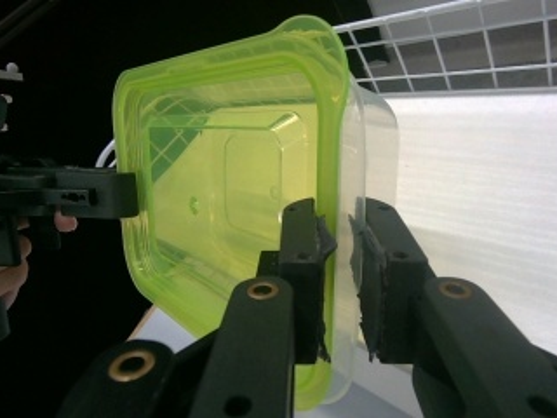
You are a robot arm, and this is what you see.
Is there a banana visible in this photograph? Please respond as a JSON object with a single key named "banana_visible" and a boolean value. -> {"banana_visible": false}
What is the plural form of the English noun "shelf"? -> Shelves
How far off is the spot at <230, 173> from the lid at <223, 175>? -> about 0.6 centimeters
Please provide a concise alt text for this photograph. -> Black gripper grasping a green-rimmed plastic container
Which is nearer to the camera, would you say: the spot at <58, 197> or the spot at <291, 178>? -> the spot at <291, 178>
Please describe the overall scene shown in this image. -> A translucent plastic container with a bright green rim is held between the black jaws of a gripper in the foreground, while another black device touches its rim from the left. A white wire grid and a pale surface appear on the right, and a person's fingers are partly visible at the left edge. Much of the remaining background is dark.
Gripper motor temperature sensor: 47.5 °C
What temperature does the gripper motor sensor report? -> 47.5 °C
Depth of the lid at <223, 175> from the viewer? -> about 21.1 centimeters
